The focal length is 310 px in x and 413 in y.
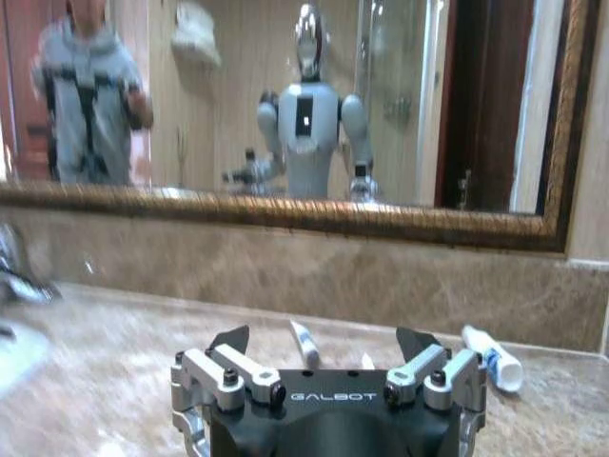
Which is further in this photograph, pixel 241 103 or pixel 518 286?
pixel 241 103

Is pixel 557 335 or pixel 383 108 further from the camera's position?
pixel 383 108

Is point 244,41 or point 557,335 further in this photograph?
point 244,41

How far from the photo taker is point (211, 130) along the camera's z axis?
10.122 ft

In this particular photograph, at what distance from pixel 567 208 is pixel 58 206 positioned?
1.011m

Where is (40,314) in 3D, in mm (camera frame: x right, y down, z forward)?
(-508, 112, 587)

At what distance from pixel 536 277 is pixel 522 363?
0.388 ft

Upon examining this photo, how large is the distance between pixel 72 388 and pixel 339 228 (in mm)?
444

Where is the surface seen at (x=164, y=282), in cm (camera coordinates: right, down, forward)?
(-30.7, 7.4, 66.3)

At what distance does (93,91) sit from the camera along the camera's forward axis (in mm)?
1497

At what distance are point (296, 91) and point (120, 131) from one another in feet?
3.233

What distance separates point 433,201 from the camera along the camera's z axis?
1.691m

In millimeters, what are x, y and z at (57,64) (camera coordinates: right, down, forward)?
(-1147, -593, 1413)

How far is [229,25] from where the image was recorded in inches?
118.73

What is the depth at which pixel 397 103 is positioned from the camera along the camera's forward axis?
7.682ft

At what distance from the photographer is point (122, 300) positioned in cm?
65.5

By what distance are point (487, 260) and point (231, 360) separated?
0.546 metres

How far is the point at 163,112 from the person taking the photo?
91.30 inches

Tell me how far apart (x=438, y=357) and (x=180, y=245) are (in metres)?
0.596

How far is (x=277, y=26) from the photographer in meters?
2.991

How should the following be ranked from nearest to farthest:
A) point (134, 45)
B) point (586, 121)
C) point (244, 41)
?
1. point (586, 121)
2. point (134, 45)
3. point (244, 41)

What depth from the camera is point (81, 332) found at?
539mm

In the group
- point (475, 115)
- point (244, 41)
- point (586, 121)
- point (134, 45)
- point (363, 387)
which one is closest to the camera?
point (363, 387)
